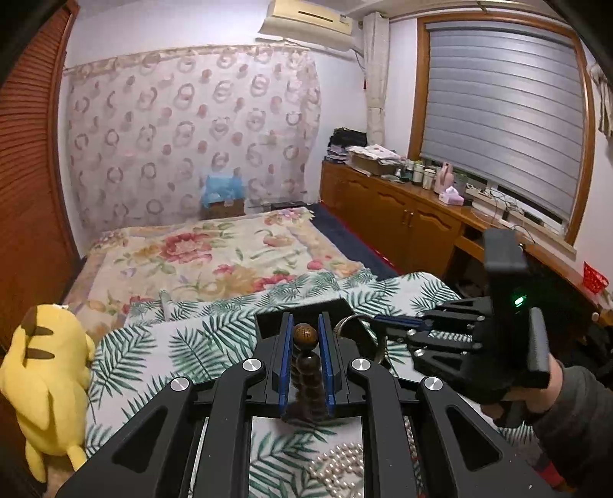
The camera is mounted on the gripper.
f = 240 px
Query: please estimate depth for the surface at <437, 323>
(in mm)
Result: Around 198 mm.
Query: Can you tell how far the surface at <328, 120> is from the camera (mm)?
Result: Roughly 2004 mm from the viewpoint.
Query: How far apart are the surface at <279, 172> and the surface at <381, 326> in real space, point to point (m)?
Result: Roughly 2.063 m.
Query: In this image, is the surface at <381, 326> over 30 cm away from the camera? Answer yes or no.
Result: No.
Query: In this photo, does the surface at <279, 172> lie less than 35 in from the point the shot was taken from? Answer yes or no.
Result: No.
